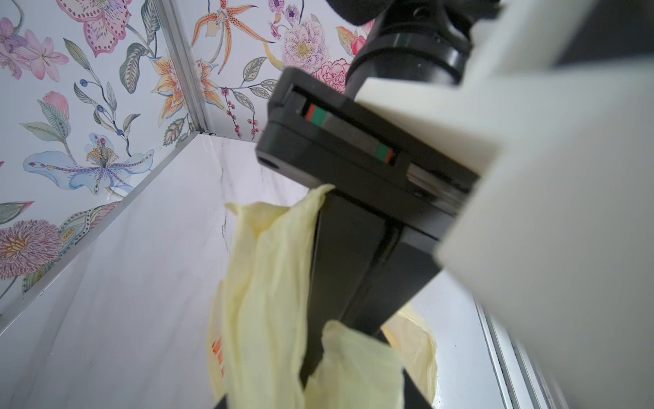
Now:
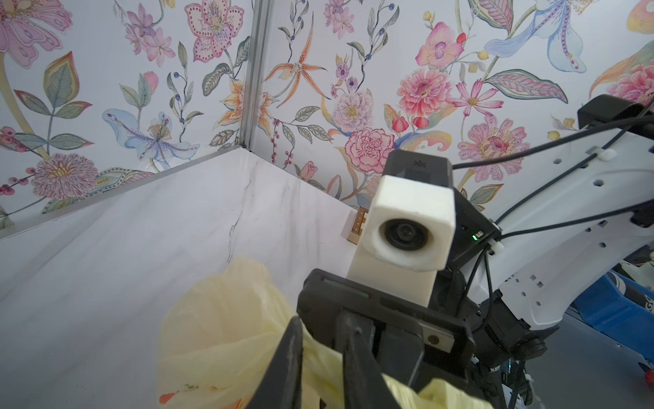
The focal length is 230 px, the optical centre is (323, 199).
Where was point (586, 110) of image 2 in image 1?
moved
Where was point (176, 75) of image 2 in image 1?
[83, 83]
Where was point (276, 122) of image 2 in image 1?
[224, 91]
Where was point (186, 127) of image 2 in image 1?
[128, 137]
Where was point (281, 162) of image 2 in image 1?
[248, 132]
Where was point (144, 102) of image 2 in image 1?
[64, 131]
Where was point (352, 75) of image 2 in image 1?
[288, 4]
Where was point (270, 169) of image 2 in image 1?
[239, 147]
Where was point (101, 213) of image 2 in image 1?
[84, 268]
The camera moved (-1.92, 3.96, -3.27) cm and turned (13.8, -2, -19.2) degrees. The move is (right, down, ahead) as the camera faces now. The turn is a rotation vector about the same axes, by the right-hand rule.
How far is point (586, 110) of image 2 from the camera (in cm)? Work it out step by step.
Match in image 1: it moved, so can't triangulate
Depth ≈ 21.9 cm
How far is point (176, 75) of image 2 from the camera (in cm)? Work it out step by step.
Match in image 1: (83, 83)
Lens distortion: small, but non-square pixels can throw off triangulation
Depth ≈ 52.6 cm
